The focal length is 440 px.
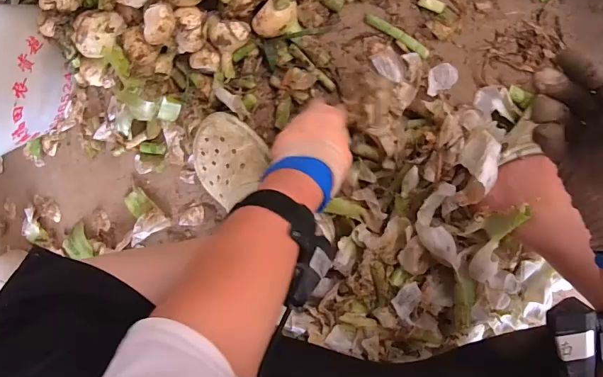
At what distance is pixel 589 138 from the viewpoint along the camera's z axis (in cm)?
25.6

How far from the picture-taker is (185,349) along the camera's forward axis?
23.0 cm

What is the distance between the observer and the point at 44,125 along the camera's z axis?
583 mm

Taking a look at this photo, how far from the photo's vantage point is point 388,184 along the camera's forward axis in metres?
0.511

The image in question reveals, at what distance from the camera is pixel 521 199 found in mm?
419

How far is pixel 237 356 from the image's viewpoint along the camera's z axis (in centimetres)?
27.1

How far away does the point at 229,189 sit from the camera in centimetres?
53.5
